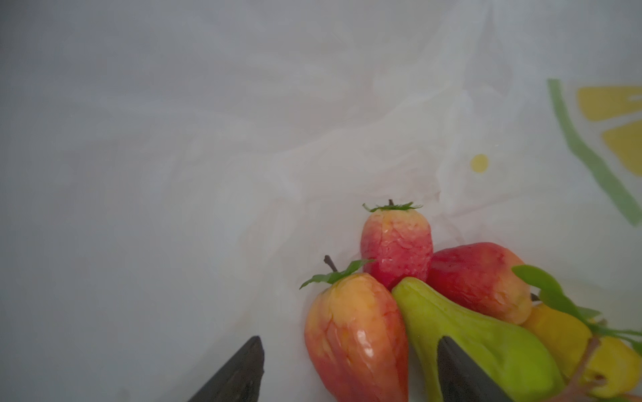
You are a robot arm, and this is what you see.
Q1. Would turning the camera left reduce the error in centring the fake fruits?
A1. no

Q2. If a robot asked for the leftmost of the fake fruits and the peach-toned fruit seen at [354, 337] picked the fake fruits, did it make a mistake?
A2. yes

